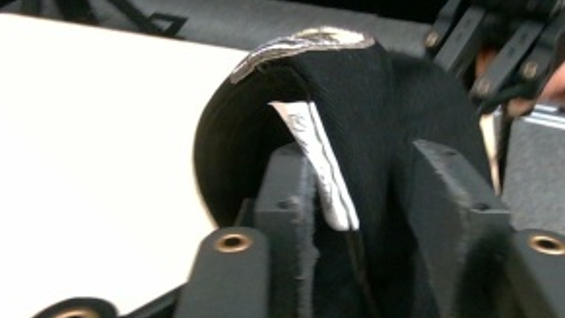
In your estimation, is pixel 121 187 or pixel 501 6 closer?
pixel 501 6

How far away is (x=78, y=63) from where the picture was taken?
47.7 cm

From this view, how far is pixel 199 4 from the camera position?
1.602 meters

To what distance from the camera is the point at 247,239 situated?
2.89 inches

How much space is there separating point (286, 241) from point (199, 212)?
28.6 centimetres

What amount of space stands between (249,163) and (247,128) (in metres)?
0.017

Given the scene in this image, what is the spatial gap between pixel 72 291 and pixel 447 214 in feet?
1.007

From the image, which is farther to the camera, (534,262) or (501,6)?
(501,6)

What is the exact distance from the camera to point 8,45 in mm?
496

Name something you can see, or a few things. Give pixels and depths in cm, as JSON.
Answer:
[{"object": "white label", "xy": [323, 165], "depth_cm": 10.1}]

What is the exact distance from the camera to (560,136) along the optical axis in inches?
50.47

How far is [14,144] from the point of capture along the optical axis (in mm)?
405

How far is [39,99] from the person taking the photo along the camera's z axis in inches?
17.38

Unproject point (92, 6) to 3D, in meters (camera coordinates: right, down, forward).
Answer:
(-0.691, -0.559, 1.606)

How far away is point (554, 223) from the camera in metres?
1.096

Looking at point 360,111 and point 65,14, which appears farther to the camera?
point 65,14

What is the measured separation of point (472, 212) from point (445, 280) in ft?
0.056

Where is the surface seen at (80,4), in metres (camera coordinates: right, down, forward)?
(-0.680, -0.526, 1.493)
